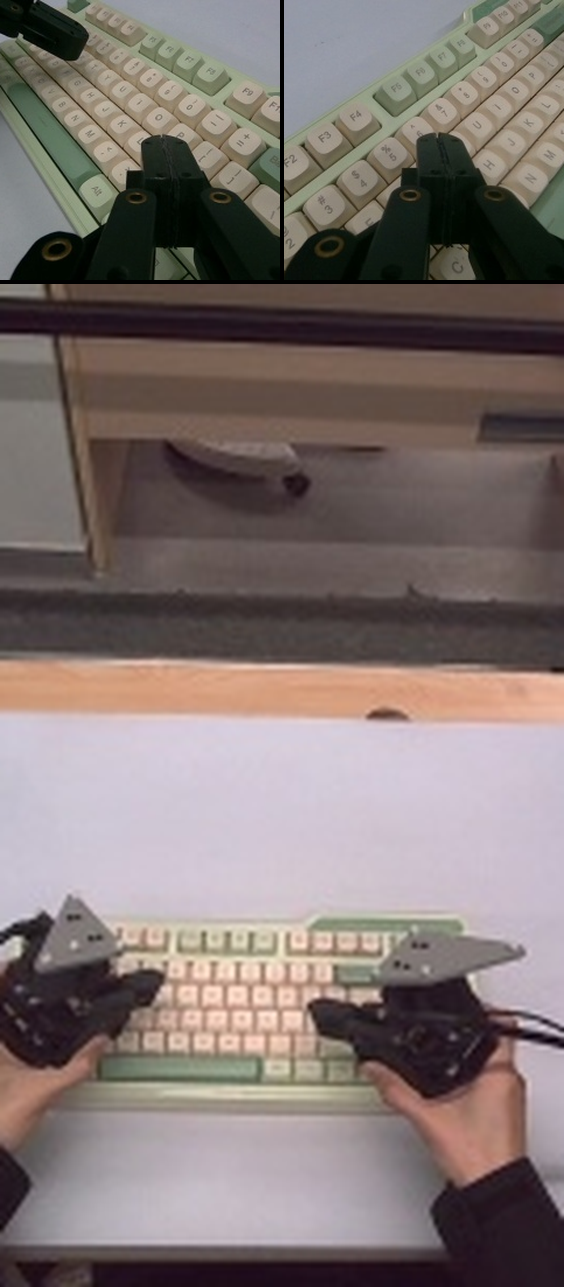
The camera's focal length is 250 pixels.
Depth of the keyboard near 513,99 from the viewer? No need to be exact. 154 millimeters, roughly.
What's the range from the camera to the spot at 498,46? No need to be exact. Depth: 180 millimeters.
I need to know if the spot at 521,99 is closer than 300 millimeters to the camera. Yes
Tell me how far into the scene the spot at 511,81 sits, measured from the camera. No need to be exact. Roughly 160 millimeters from the viewpoint.
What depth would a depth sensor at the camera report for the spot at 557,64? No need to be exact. Somewhere near 175 millimeters.
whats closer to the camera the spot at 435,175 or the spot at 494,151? Should be the spot at 435,175.
